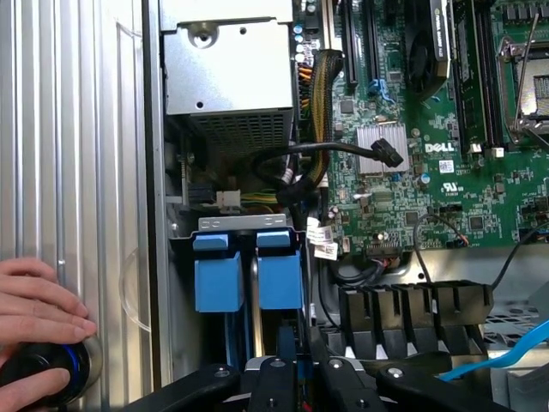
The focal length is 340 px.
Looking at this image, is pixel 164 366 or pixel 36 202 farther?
pixel 36 202

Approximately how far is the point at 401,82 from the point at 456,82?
5.1 centimetres

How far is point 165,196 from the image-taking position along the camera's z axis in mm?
164

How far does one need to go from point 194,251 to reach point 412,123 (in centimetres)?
24.3

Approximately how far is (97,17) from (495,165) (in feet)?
1.40

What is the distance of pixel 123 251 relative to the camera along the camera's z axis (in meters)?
0.34

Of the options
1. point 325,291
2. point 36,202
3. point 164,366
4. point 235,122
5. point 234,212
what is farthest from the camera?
point 36,202

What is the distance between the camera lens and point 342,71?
0.32m

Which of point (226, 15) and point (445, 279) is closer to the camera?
point (226, 15)

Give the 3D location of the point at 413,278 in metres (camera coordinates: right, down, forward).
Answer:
(0.132, 0.065, 0.319)

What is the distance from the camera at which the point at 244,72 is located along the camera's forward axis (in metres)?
0.17

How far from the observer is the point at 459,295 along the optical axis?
230 mm

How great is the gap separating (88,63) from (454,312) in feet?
1.33

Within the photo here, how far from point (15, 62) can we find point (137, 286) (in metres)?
0.27

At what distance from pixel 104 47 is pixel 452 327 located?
0.41 metres

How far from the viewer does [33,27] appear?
1.158 ft

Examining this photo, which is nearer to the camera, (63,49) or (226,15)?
(226,15)

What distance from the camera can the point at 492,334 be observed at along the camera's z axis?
10.01 inches

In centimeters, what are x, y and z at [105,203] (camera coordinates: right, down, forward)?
(-17.0, -0.6, 34.0)

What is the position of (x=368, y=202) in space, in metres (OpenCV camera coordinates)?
(0.087, -0.006, 0.311)

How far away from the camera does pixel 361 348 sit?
22.6 centimetres

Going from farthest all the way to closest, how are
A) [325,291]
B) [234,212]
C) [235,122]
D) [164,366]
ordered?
[325,291] → [234,212] → [235,122] → [164,366]

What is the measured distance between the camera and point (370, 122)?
31.6 cm
